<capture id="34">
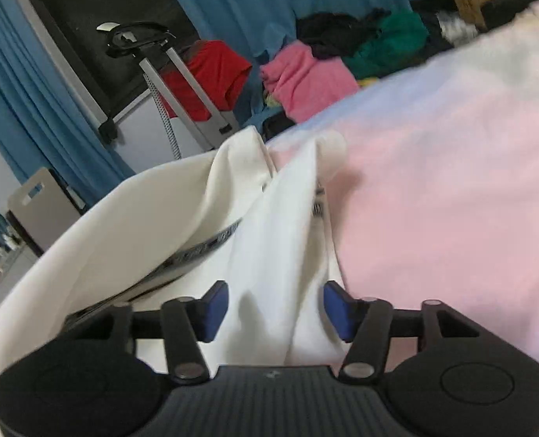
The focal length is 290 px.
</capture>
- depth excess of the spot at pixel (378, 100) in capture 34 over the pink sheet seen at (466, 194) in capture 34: 15.3 centimetres
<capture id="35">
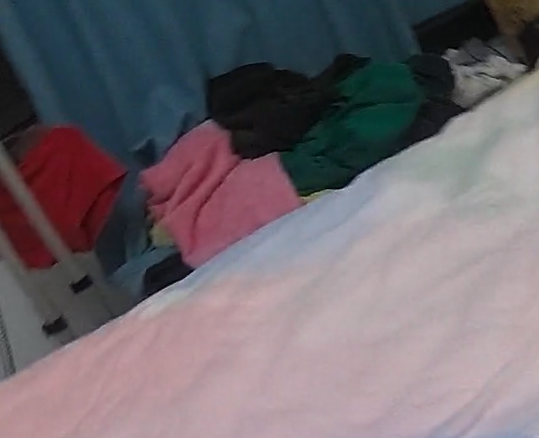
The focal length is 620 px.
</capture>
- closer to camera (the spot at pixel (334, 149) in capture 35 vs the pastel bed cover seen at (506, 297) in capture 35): the pastel bed cover seen at (506, 297) in capture 35
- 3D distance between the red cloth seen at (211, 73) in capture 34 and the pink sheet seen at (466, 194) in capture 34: 105.1 centimetres
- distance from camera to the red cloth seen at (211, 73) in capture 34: 100.6 centimetres
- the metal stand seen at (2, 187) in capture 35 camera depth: 126.2 centimetres
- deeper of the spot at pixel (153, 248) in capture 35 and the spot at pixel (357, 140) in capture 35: the spot at pixel (153, 248) in capture 35
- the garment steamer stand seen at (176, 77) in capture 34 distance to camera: 96.1 centimetres
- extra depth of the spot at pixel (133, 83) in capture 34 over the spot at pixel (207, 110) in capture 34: 33.2 centimetres
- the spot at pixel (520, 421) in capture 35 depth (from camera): 29.3 centimetres
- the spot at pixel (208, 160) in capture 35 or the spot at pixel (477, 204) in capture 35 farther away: the spot at pixel (208, 160) in capture 35
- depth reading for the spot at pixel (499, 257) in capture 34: 14.0 centimetres
